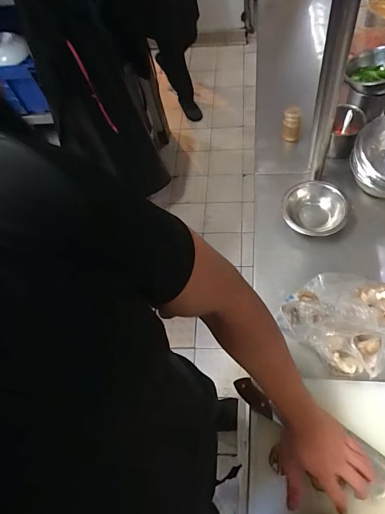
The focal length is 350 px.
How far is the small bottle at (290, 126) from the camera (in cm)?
91.3
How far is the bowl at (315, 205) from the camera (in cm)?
80.9
